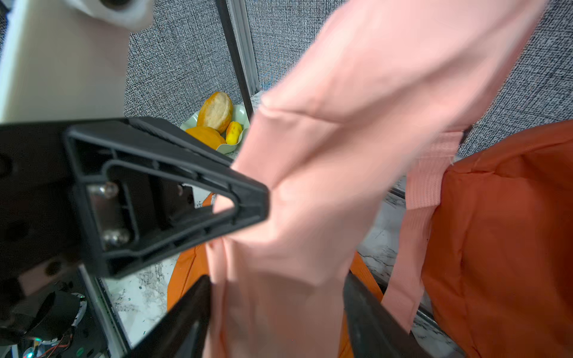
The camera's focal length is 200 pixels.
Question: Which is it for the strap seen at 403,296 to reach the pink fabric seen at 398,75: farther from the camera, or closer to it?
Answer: Closer

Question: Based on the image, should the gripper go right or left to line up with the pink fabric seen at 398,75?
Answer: Right

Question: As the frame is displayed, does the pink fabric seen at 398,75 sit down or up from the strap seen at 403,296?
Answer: Up

